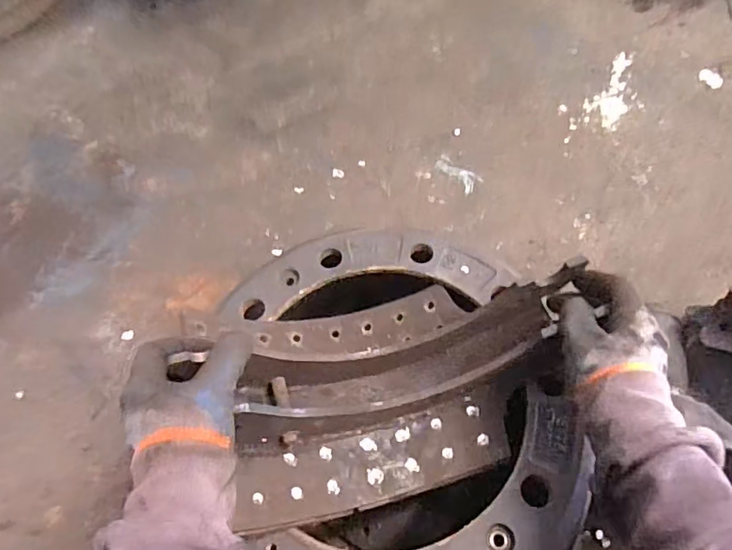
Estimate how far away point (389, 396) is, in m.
0.456
